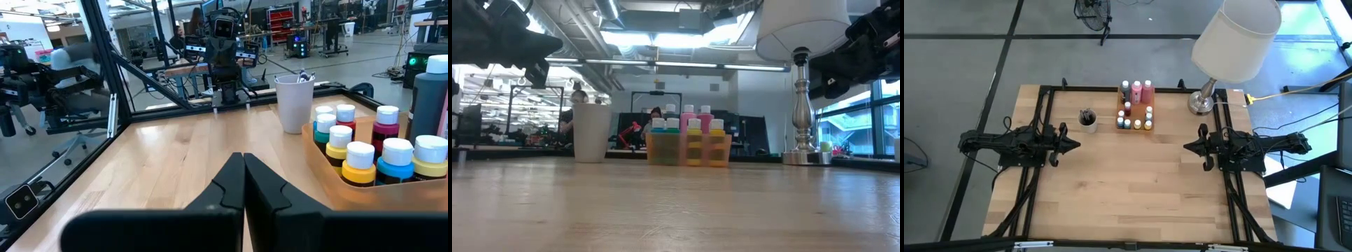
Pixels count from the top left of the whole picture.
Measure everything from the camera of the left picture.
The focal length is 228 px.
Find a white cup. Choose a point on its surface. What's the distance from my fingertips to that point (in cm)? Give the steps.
Where the fingertips would meet: pixel (245, 163), depth ≈ 10.9 cm
White cup: pixel (292, 103), depth ≈ 49.5 cm
Forward = object depth - fingertip depth = 49.5 - 10.9 = 38.6 cm
Right of the fingertips ≈ 14.2 cm
Down from the fingertips ≈ -6.5 cm
Total distance = √(forward² + right² + down²) = √(38.6² + 14.2² + (-6.5)²) = 41.6 cm
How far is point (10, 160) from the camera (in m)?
2.656
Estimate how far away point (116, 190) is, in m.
0.421
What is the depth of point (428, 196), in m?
0.240
